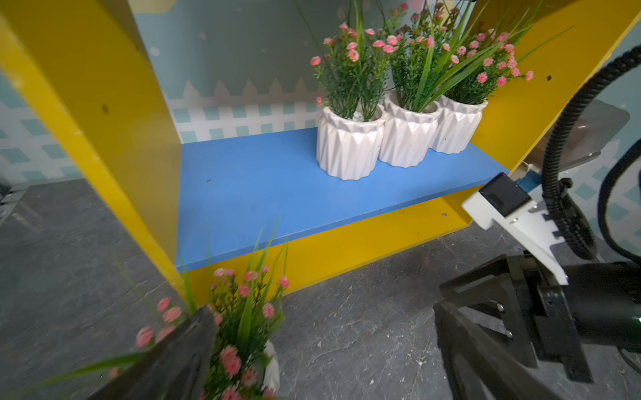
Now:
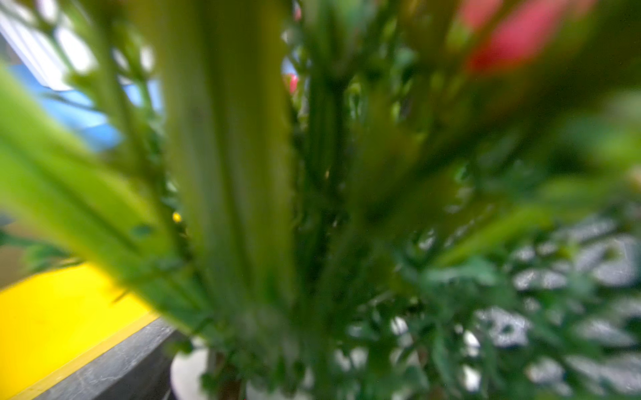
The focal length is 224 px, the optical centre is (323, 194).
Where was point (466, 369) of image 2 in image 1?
moved
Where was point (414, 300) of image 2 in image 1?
moved
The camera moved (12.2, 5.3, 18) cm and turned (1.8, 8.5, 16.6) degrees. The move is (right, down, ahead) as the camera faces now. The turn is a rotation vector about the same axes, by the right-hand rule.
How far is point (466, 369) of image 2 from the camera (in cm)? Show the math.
Same point in image 1: it moved, so can't triangulate
Depth ≈ 6.2 cm
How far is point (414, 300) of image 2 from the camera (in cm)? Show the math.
Same point in image 1: it moved, so can't triangulate
Depth ≈ 5.5 cm
